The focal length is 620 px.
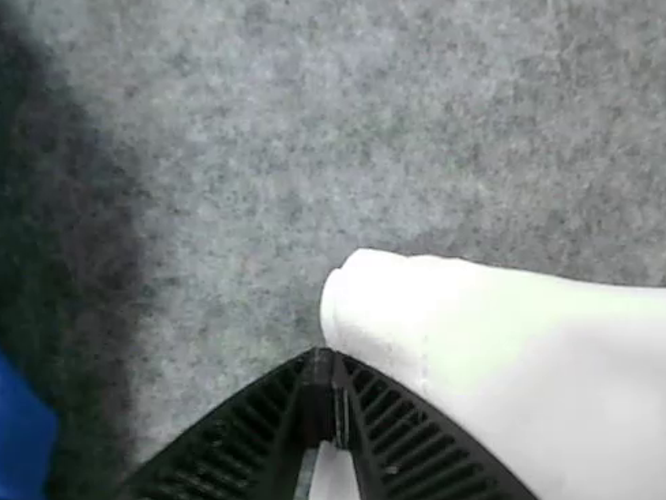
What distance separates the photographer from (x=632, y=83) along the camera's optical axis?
123 mm

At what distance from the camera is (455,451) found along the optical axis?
9.4cm

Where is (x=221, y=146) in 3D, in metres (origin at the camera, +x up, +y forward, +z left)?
(0.020, 0.124, 0.022)

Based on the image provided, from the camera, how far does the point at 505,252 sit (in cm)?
12.3

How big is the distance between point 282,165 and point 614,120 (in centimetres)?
6.7

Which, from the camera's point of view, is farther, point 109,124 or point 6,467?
point 109,124

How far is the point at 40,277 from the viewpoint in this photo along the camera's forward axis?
0.124 meters

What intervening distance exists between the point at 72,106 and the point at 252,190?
38 mm

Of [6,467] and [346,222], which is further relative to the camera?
[346,222]

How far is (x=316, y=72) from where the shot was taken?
12.4 centimetres

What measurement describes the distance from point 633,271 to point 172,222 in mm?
92

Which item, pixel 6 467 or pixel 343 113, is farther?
pixel 343 113

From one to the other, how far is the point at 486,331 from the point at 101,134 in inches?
3.32

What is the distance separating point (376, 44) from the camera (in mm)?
124

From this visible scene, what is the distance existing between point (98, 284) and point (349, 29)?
0.070 meters

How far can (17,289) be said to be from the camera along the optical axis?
0.407 feet

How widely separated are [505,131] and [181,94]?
0.065m

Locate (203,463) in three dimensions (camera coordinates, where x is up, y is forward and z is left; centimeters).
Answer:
(-3.2, 9.2, 1.9)

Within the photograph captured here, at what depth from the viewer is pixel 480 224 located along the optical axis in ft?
0.404

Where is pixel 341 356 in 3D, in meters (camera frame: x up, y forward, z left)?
(-0.020, 0.116, -0.002)

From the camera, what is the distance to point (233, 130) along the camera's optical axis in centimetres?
12.4
